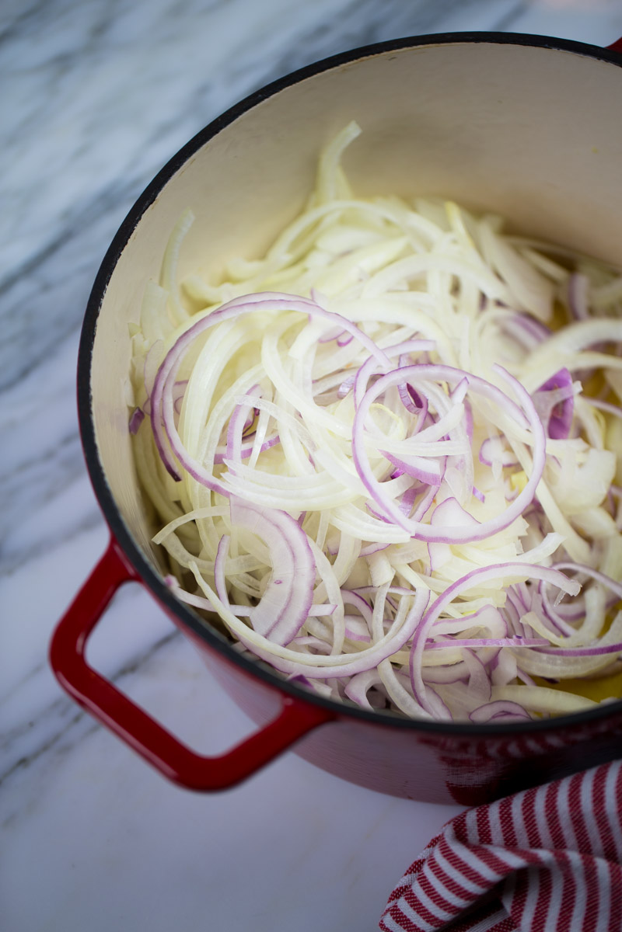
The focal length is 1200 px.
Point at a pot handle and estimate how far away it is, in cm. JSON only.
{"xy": [136, 717], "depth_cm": 43.8}
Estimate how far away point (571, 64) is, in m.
0.547
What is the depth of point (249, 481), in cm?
54.2
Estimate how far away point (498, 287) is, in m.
0.621
